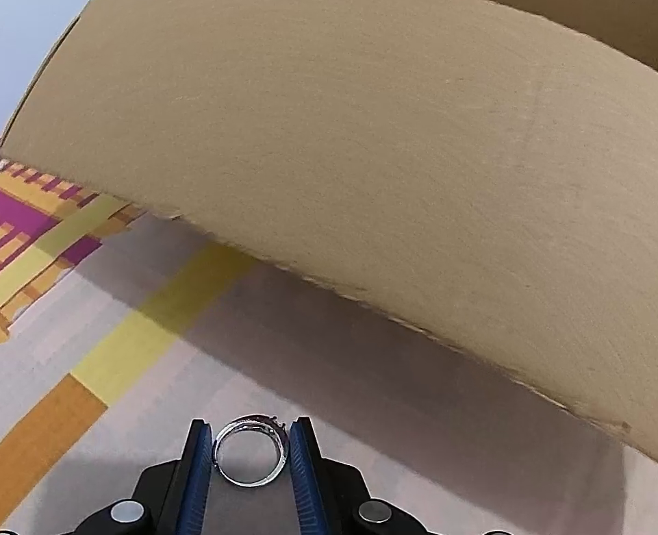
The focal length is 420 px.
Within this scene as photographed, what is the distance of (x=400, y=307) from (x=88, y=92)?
0.421 feet

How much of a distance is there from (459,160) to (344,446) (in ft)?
0.30

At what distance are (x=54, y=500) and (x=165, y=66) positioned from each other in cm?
14.5

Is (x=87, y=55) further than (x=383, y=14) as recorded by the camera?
Yes

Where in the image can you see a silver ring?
(249, 451)

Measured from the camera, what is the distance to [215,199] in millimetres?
98

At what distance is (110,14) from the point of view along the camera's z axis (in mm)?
136

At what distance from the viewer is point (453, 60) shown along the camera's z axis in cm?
9.1

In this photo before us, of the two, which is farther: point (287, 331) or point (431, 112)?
point (287, 331)

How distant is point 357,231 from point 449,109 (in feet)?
0.12

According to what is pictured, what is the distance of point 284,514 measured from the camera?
0.353 ft

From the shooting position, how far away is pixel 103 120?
0.386 ft

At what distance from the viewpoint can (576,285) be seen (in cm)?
7.4

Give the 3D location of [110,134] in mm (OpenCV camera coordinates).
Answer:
(-65, -44, 115)

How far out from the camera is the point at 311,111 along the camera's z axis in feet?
0.32

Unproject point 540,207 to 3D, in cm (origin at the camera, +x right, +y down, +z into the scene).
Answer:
(4.4, -1.3, 7.9)

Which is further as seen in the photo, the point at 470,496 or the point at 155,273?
the point at 155,273

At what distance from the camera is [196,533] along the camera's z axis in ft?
0.24
